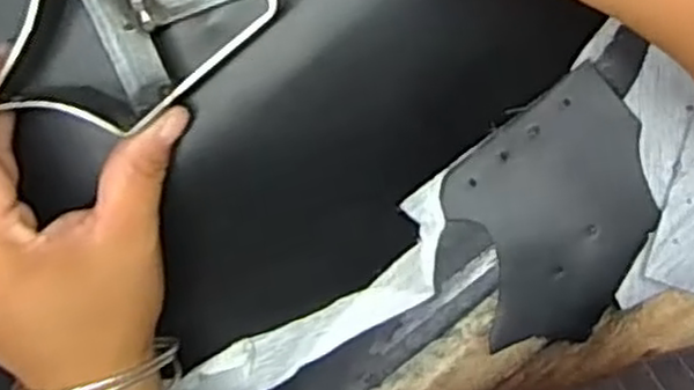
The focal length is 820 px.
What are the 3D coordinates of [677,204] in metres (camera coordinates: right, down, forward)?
(0.157, 0.005, 0.370)

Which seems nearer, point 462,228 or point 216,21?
point 216,21

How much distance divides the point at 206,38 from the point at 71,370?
14.3cm

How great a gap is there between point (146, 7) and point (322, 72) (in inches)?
2.94

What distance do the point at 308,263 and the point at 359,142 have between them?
0.065 meters

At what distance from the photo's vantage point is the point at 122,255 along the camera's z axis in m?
0.355

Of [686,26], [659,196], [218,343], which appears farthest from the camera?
[218,343]

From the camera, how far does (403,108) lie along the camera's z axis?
0.382 meters

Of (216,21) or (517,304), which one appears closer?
(216,21)

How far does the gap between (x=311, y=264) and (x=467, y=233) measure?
77 mm

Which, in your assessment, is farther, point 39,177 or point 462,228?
point 462,228

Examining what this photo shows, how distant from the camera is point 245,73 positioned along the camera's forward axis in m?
0.366

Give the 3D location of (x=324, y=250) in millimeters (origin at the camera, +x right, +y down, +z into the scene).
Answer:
(-9, 26, 408)

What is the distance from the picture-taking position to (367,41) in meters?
0.364

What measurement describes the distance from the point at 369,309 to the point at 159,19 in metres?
0.168

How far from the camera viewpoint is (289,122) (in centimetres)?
38.0

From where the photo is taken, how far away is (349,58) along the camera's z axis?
1.206ft

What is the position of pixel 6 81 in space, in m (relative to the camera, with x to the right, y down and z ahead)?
(-0.124, -0.043, 0.341)

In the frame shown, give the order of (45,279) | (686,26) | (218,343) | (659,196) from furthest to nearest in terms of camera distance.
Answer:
(218,343) → (659,196) → (45,279) → (686,26)

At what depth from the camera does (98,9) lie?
1.122ft

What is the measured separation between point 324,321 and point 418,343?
0.047 metres

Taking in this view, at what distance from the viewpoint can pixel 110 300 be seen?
356 mm

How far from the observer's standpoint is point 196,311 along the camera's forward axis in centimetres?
40.6
